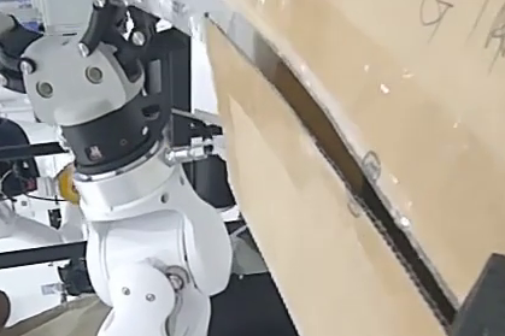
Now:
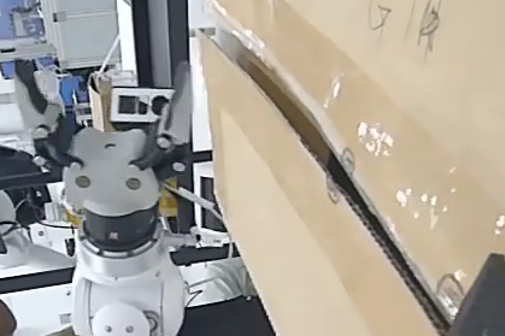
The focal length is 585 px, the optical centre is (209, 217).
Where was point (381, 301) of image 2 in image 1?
hidden
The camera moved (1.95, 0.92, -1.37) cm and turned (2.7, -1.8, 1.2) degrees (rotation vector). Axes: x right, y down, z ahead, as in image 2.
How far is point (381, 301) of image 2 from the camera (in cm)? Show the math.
Match in image 1: hidden, so can't triangulate
Depth by eye ≈ 15.2 cm
